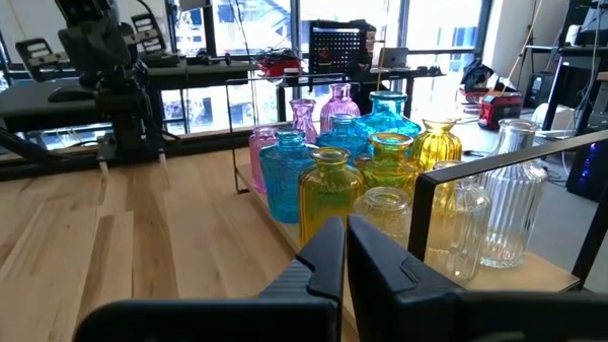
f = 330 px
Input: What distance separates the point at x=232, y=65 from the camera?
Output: about 113.9cm
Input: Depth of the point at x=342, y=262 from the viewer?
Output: about 7.1cm
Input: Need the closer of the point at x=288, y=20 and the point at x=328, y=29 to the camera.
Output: the point at x=328, y=29
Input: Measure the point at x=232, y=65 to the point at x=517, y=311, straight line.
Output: about 119.7cm
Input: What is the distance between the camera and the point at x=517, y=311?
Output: about 3.4cm
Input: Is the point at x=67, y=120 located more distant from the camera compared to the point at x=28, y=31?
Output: nope
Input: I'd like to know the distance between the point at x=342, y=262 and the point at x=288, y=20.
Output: about 394.7cm
